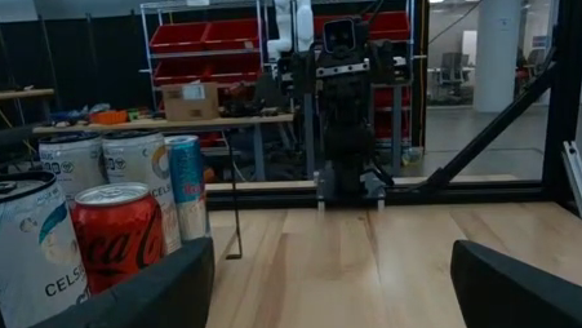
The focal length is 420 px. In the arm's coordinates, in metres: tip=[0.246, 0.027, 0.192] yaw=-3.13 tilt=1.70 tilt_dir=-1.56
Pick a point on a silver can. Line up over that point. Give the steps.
Silver can: pixel (3, 213)
Spot straight below the gripper: below the picture
Offset right in the picture ≈ -0.162 m
Offset up in the picture ≈ 0.095 m
Picture right, in the arm's axes = (cos(yaw), sin(yaw)) = (cos(-3.13), sin(-3.13)) = (-1.000, -0.012)
Picture up, in the arm's axes = (-sin(yaw), cos(yaw)) = (0.012, -1.000)
Move = offset right * picture right + offset up * picture up = -0.162 * (-1.000, -0.012) + 0.095 * (0.012, -1.000) = (0.163, -0.093) m
New position = tip + move = (0.246, 0.027) + (0.163, -0.093) = (0.409, -0.066) m
Length of the move = sqrt(0.163^2 + (-0.093)^2) = 0.188 m
Already lined up (within 0.02 m)? 0.188 >= 0.02, so no
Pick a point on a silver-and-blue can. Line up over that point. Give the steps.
Silver-and-blue can: pixel (181, 145)
Spot straight below the gripper: below the picture
Offset right in the picture ≈ -0.151 m
Offset up in the picture ≈ 0.361 m
Picture right, in the arm's axes = (cos(yaw), sin(yaw)) = (cos(-3.13), sin(-3.13)) = (-1.000, -0.012)
Picture up, in the arm's axes = (-sin(yaw), cos(yaw)) = (0.012, -1.000)
Move = offset right * picture right + offset up * picture up = -0.151 * (-1.000, -0.012) + 0.361 * (0.012, -1.000) = (0.155, -0.359) m
New position = tip + move = (0.246, 0.027) + (0.155, -0.359) = (0.401, -0.332) m
Length of the move = sqrt(0.155^2 + (-0.359)^2) = 0.391 m
Already lined up (within 0.02 m)? 0.391 >= 0.02, so no
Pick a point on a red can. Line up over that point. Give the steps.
Red can: pixel (118, 216)
Spot straight below the gripper: below the picture
Offset right in the picture ≈ -0.146 m
Offset up in the picture ≈ 0.182 m
Picture right, in the arm's axes = (cos(yaw), sin(yaw)) = (cos(-3.13), sin(-3.13)) = (-1.000, -0.012)
Picture up, in the arm's axes = (-sin(yaw), cos(yaw)) = (0.012, -1.000)
Move = offset right * picture right + offset up * picture up = -0.146 * (-1.000, -0.012) + 0.182 * (0.012, -1.000) = (0.148, -0.180) m
New position = tip + move = (0.246, 0.027) + (0.148, -0.180) = (0.394, -0.153) m
Length of the move = sqrt(0.148^2 + (-0.180)^2) = 0.233 m
Already lined up (within 0.02 m)? 0.233 >= 0.02, so no
